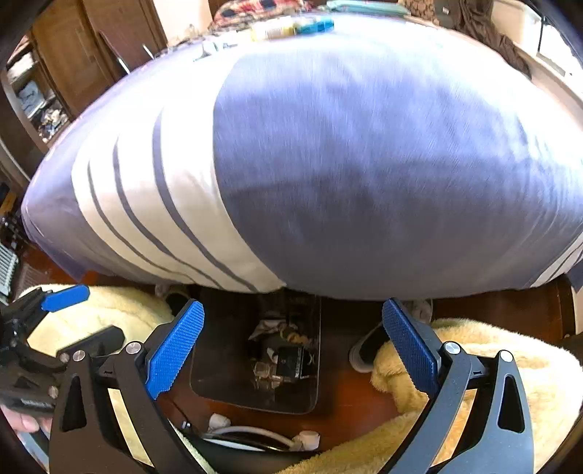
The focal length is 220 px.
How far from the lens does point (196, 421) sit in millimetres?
411

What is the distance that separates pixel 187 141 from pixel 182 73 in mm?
129

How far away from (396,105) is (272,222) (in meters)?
0.108

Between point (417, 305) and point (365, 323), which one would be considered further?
point (365, 323)

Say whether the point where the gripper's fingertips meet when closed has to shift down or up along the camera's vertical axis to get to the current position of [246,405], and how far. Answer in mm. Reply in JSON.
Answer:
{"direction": "down", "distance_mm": 199}

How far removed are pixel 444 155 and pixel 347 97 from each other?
66mm

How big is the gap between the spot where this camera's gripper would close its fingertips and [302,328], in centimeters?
40.0

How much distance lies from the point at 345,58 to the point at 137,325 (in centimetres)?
49.4

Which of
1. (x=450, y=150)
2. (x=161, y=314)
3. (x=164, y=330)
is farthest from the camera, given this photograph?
(x=161, y=314)

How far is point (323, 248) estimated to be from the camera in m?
0.161

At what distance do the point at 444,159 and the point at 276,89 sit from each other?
0.109 meters

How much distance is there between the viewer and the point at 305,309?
513 millimetres

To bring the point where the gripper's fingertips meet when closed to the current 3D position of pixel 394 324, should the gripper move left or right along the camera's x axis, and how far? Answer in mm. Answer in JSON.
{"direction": "right", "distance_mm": 48}

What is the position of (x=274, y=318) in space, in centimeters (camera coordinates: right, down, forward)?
(-4.0, 18.8, 51.8)

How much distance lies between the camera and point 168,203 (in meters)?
0.148

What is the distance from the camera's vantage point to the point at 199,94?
0.125 metres

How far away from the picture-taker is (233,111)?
11.8 centimetres

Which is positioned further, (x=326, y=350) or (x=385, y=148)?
(x=326, y=350)

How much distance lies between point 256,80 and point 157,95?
106 mm

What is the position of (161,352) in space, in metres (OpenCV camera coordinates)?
(-0.048, 0.042, 0.066)

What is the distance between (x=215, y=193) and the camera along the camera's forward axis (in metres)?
0.137

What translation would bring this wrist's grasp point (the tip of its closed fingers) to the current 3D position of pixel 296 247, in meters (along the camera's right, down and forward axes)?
(0.003, -0.031, 0.036)

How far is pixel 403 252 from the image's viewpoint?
152 mm

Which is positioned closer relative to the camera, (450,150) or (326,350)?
(450,150)

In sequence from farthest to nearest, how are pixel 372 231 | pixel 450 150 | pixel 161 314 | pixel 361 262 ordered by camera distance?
pixel 161 314, pixel 361 262, pixel 372 231, pixel 450 150

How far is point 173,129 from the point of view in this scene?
0.412 feet

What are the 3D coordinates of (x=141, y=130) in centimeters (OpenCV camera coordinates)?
(-11.6, -8.5, 13.1)
